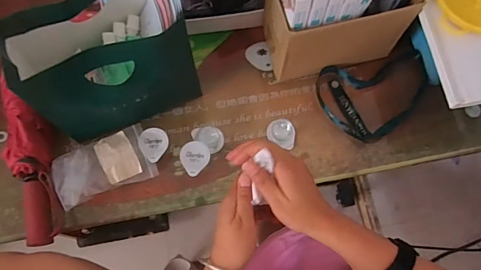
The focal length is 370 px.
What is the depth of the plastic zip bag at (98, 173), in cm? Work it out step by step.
Opposite edges: (53, 185), (141, 150)
Physical size ≈ 14.0 cm
Apparent size = √((141 - 53)² + (185 - 150)²) = 95 px
Depth = focal length · physical size / apparent size = 370 · 14.0 / 95 = 54.5 cm
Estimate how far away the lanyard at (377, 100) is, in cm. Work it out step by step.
Opposite edges: (322, 110), (428, 81)
Physical size ≈ 17.5 cm
Apparent size = √((428 - 322)² + (110 - 81)²) = 110 px
Depth = focal length · physical size / apparent size = 370 · 17.5 / 110 = 58.9 cm
